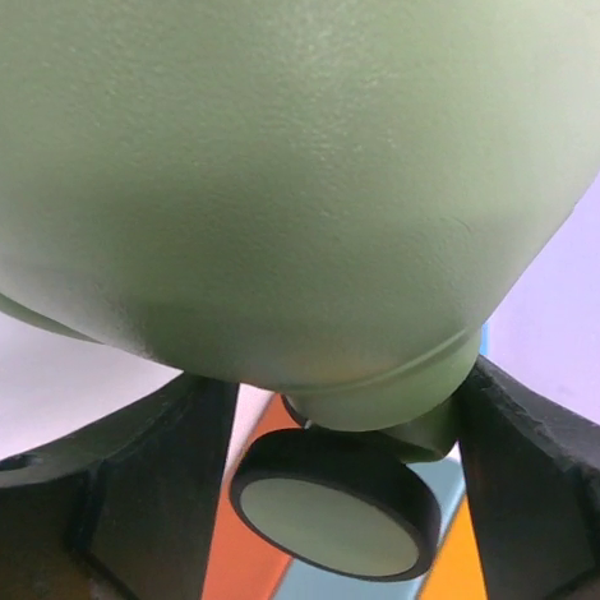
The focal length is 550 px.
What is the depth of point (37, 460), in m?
0.07
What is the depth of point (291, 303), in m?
0.08
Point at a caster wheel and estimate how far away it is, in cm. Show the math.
Location: (328, 497)
Endpoints: (239, 467), (438, 540)
Size in the image = √((438 − 239)² + (540 − 467)²) = 212 px
Actual size ≈ 4.7 cm
Distance from the camera = focal length × actual size ÷ size in the image = 550 × 4.7 ÷ 212 = 12.2 cm
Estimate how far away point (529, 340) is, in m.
0.58
